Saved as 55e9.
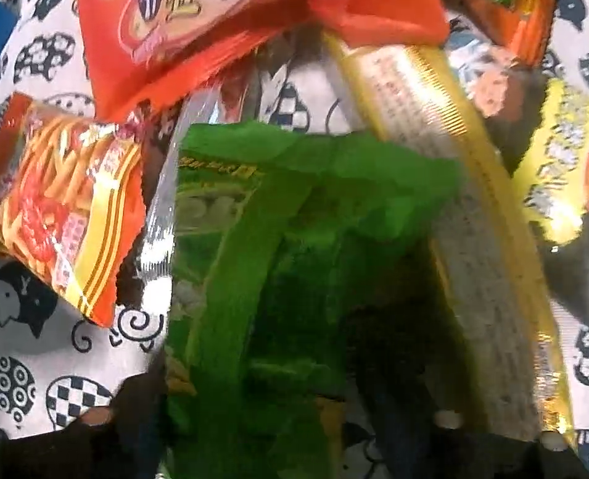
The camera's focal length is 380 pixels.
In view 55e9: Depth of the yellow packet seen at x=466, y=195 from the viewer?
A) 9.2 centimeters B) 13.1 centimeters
A) 9.2 centimeters
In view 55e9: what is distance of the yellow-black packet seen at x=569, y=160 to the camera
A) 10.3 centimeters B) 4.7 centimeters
A) 10.3 centimeters
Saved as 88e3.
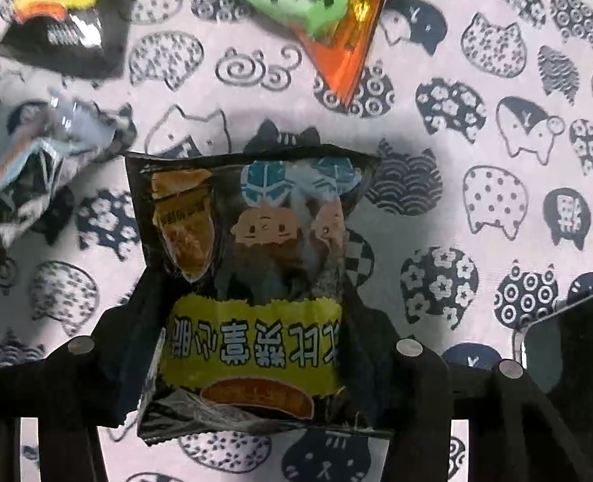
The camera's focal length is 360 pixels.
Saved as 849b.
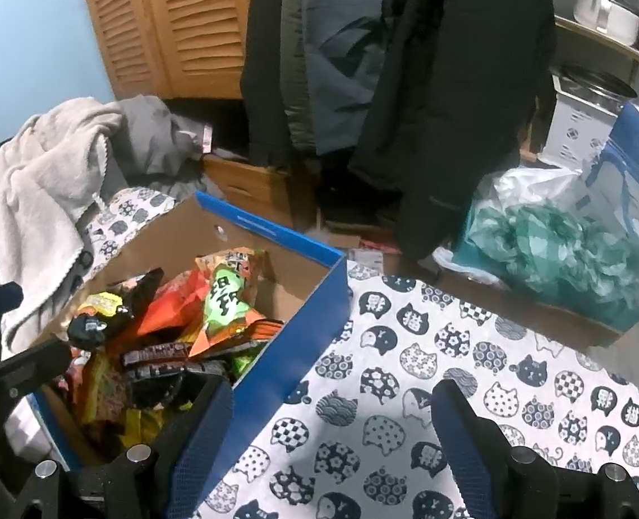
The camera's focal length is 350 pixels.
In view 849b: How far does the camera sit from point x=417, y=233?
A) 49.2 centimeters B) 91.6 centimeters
A) 49.2 centimeters
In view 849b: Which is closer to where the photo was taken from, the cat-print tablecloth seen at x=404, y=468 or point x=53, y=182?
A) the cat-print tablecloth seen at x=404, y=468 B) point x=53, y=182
A) the cat-print tablecloth seen at x=404, y=468
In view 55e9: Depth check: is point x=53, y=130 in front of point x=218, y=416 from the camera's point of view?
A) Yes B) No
B) No
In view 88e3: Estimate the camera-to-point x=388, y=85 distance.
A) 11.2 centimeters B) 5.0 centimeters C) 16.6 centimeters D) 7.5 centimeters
C) 16.6 centimeters
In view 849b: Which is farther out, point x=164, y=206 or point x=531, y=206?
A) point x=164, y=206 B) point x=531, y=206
A) point x=164, y=206
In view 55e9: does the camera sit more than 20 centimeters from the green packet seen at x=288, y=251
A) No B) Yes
A) No
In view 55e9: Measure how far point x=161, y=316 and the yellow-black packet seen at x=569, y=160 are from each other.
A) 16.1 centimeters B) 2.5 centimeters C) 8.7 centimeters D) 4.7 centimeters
A) 16.1 centimeters
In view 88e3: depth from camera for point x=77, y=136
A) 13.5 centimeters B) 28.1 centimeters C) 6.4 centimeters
A) 13.5 centimeters
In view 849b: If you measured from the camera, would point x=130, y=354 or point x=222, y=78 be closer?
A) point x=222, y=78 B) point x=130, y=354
B) point x=130, y=354
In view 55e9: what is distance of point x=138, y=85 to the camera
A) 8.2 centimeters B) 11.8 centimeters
B) 11.8 centimeters
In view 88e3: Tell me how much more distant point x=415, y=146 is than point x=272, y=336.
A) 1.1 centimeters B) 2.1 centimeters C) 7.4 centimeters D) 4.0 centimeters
C) 7.4 centimeters
